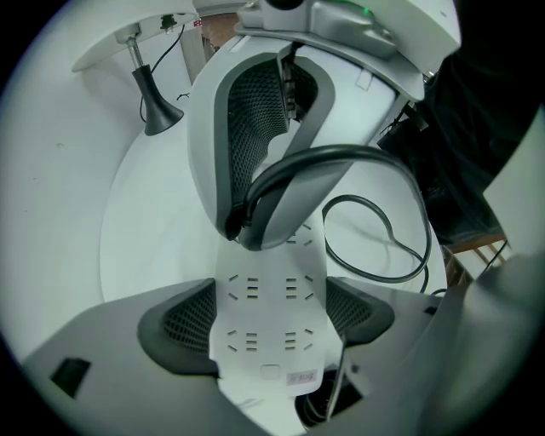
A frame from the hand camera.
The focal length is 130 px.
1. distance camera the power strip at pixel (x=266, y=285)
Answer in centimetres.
9.0 centimetres or so.
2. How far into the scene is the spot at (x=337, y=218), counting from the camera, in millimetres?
Approximately 145 millimetres.
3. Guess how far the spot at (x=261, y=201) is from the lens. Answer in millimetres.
Estimated at 63 millimetres.
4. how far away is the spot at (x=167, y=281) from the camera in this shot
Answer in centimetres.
The depth is 10.2 centimetres.
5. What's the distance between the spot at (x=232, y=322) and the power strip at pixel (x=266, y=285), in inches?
1.5 inches
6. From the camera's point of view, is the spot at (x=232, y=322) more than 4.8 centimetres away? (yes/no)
Yes
